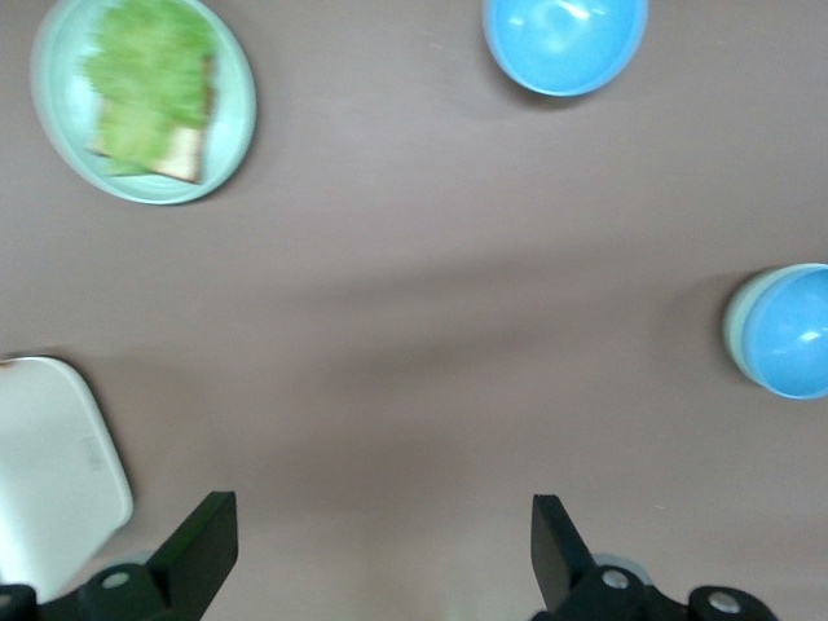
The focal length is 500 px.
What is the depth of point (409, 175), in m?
0.518
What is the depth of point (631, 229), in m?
0.531
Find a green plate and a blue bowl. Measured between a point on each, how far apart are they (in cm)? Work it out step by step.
Green plate: at (65, 96), depth: about 48.7 cm
Blue bowl: at (556, 45), depth: about 47.7 cm
Difference in the image plane: about 48.1 cm
Depth difference = 48.7 - 47.7 = 1.0 cm
Straight-line distance = sqrt(difference in the image plane^2 + depth difference^2) = sqrt(48.1^2 + 1.0^2) = 48.1 cm
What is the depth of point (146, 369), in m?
0.572
